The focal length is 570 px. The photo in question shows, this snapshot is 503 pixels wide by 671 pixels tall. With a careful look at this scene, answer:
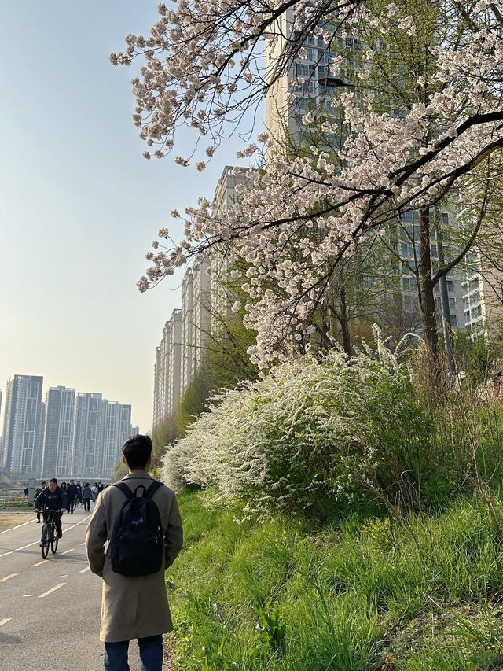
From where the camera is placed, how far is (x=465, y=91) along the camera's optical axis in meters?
7.09

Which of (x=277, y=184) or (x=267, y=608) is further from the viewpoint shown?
(x=277, y=184)

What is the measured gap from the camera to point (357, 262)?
13875 mm

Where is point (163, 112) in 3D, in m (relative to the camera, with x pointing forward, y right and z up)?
(6.88, -1.05, 2.68)

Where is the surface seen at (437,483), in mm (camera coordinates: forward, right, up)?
(5559, 1807, -1436)

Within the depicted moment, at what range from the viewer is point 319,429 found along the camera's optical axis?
6.68 m

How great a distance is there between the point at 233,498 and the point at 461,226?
10759 mm

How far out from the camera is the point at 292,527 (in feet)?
21.4

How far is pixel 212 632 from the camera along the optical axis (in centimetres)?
454

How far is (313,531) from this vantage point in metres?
6.30

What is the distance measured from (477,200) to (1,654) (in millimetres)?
12090

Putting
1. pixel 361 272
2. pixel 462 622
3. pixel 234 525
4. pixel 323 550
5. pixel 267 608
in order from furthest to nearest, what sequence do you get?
pixel 361 272 > pixel 234 525 > pixel 323 550 > pixel 267 608 > pixel 462 622

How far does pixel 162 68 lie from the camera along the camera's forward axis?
22.5 ft

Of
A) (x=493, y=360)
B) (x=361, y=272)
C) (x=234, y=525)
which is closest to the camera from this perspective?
(x=493, y=360)

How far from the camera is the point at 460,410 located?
5.38 metres

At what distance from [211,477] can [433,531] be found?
581cm

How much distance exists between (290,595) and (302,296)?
422 centimetres

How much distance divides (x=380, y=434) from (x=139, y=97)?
4.89m

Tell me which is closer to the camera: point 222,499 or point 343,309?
point 222,499

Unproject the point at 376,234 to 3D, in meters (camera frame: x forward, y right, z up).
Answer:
(7.23, 1.59, 1.28)

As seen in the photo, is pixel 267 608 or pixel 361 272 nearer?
pixel 267 608

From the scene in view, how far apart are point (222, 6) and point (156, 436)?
7128cm

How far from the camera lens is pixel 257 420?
7.28 meters
